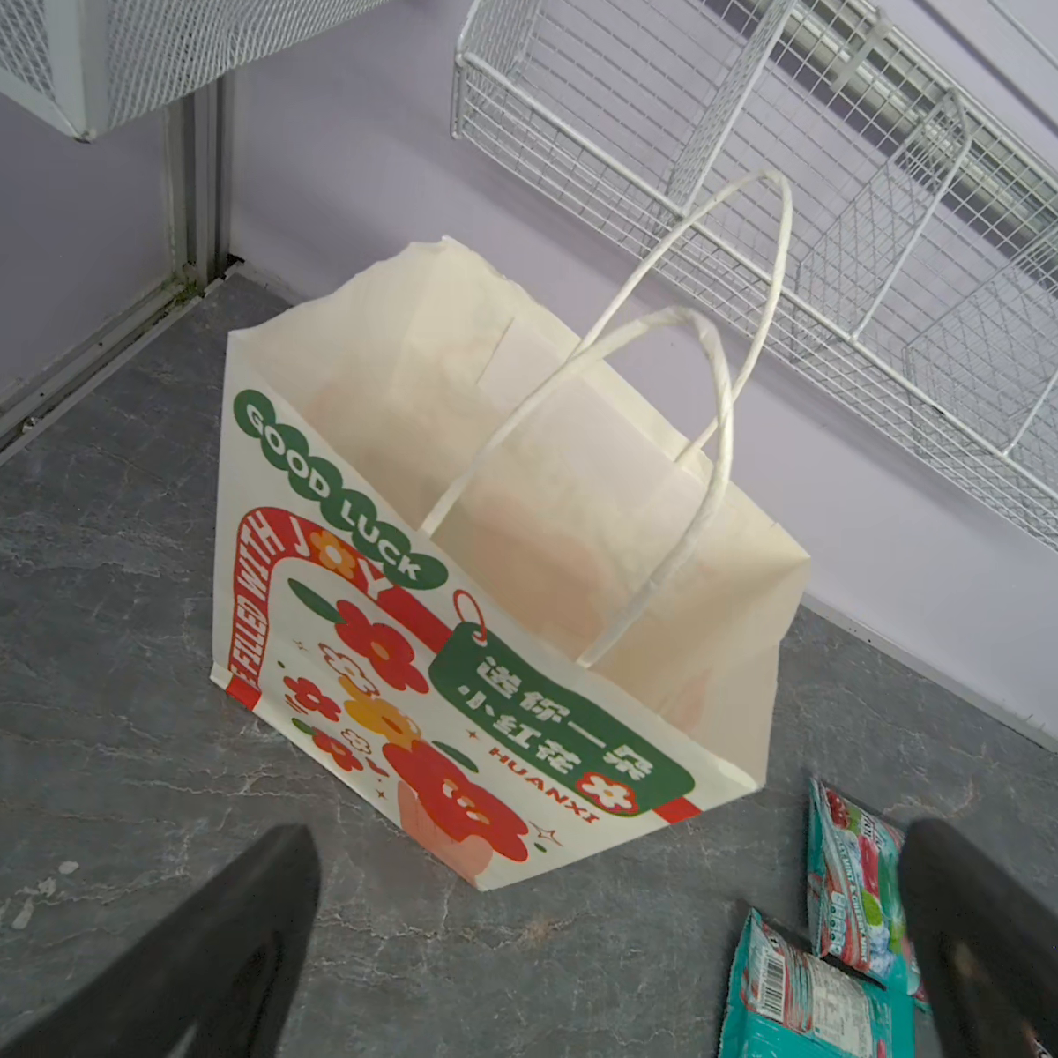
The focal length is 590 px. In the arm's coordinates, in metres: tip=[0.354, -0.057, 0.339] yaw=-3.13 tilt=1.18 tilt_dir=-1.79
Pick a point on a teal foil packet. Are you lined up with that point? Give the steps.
Teal foil packet: pixel (800, 1011)
Going straight down, the gripper lands at: (297, 970)
Error right in the image: about 0.320 m
Error up in the image: about -0.019 m
Image right, in the arm's axes = (cos(yaw), sin(yaw)) = (cos(-3.13), sin(-3.13)) = (-1.000, -0.012)
Image up, in the arm's axes = (-sin(yaw), cos(yaw)) = (0.012, -1.000)
Move = error right * image right + error up * image up = 0.320 * (-1.000, -0.012) + (-0.019) * (0.012, -1.000) = (-0.320, 0.015) m
New position = tip + move = (0.354, -0.057) + (-0.320, 0.015) = (0.034, -0.042) m
Length of the move = sqrt((-0.320)^2 + 0.015^2) = 0.320 m
Lined up (within 0.02 m)? 0.320 >= 0.02, so no
